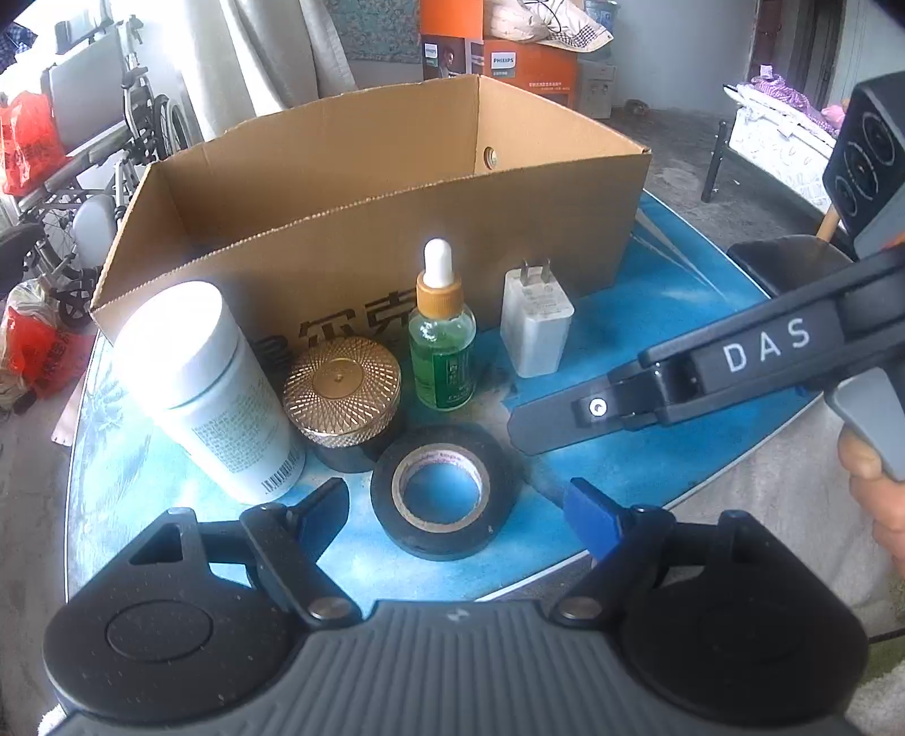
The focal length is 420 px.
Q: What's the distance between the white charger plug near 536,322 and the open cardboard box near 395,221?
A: 9.0 cm
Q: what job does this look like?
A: Probably picking up tabletop items
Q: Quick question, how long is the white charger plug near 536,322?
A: 6.7 cm
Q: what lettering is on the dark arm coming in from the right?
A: It has DAS printed on it in light capital letters.
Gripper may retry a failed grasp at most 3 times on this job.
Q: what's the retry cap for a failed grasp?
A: The cap is 3 retries.
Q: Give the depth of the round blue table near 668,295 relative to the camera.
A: 30.2 cm
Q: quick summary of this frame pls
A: A gripper faces a blue tabletop holding a white bottle, a jar with a patterned gold lid, a dropper bottle, a plug adapter and a roll of black tape in front of an open box, with another handheld device at the right.
